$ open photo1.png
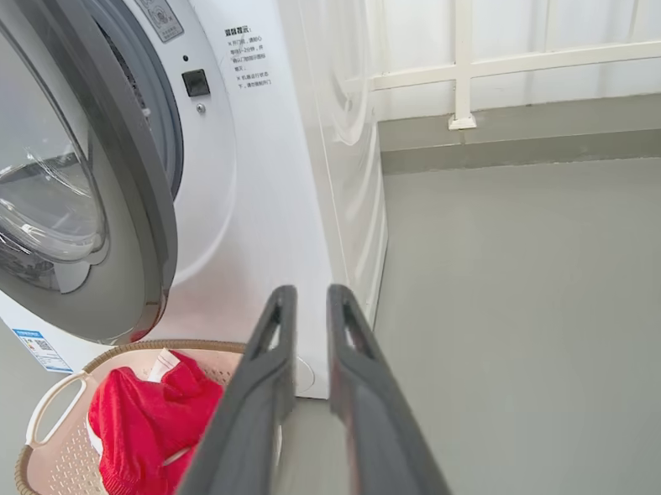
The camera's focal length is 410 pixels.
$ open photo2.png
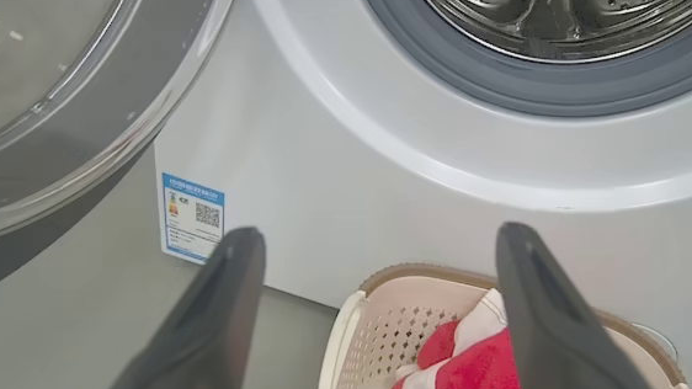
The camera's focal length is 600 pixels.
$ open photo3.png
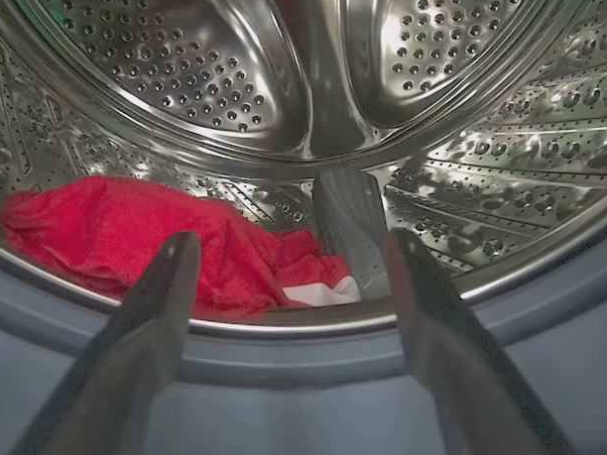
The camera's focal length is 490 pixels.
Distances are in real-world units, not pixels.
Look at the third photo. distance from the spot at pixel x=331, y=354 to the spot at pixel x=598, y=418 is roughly 3.8 inches
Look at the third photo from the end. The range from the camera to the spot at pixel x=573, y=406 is 22.3 inches.
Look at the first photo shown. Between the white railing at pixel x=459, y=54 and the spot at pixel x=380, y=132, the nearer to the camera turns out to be the white railing at pixel x=459, y=54.
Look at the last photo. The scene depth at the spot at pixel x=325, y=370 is 7.7 inches.
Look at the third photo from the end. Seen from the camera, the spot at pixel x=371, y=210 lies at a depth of 29.0 inches.
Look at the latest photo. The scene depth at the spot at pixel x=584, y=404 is 6.7 inches.
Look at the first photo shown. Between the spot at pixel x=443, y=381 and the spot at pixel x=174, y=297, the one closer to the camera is the spot at pixel x=174, y=297.
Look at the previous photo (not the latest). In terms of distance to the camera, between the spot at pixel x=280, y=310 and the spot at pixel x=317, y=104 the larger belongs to the spot at pixel x=280, y=310.
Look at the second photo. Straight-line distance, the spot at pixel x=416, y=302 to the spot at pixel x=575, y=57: 10.1 inches.
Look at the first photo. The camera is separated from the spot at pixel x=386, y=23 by 49.6 inches.
